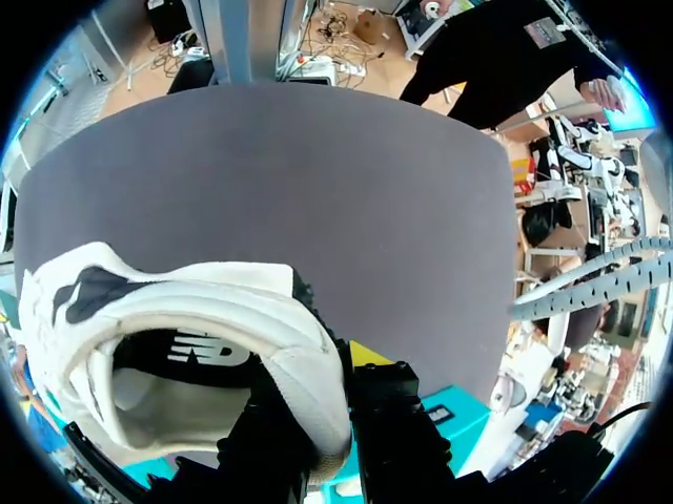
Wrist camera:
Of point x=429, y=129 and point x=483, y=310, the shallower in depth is point x=429, y=129.
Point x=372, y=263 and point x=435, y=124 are 13.3 inches apart.
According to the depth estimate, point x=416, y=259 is 14.9 inches from the camera.
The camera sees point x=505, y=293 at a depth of 18.4 inches.
